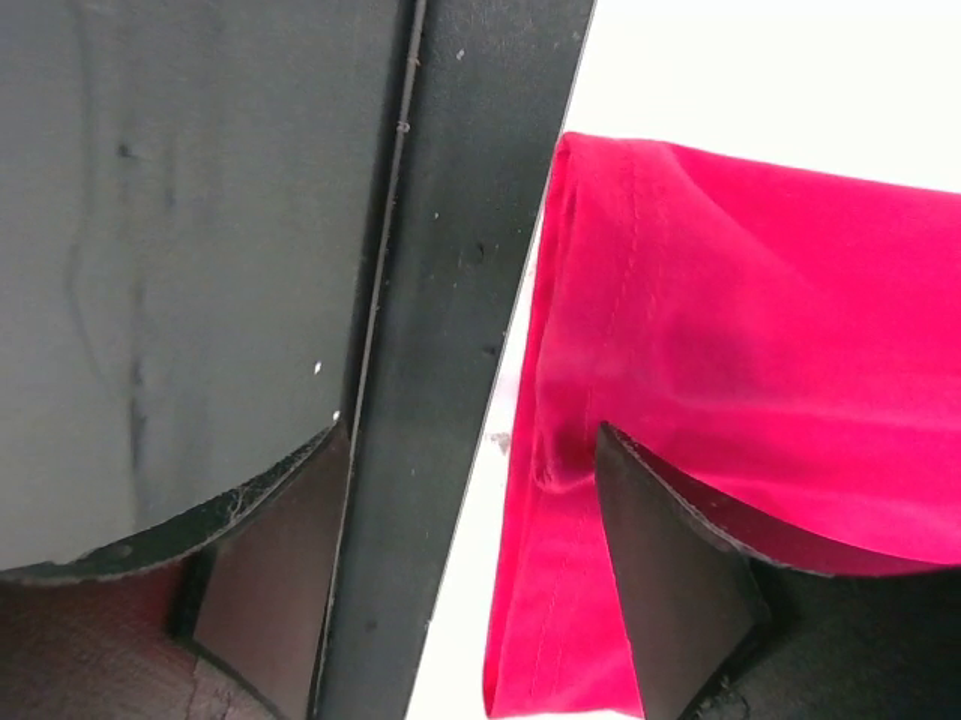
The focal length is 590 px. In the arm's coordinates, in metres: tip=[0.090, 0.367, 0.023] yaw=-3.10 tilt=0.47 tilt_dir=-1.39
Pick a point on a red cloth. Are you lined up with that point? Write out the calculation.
Red cloth: pixel (756, 315)
Going straight down, the gripper lands at: (476, 402)
Error right in the picture ≈ 0.066 m
Error up in the picture ≈ 0.034 m
Picture right, in the arm's axes = (cos(yaw), sin(yaw)) = (cos(-3.10), sin(-3.10)) = (-0.999, -0.042)
Picture up, in the arm's axes = (-sin(yaw), cos(yaw)) = (0.042, -0.999)
Move = error right × picture right + error up × picture up = 0.066 × (-0.999, -0.042) + 0.034 × (0.042, -0.999) = (-0.065, -0.037) m
Target = tip + move = (0.090, 0.367) + (-0.065, -0.037) = (0.025, 0.330) m
Length of the move = √((-0.065)² + (-0.037)²) = 0.075 m
Lined up (within 0.02 m)? 0.075 ≥ 0.02, so no
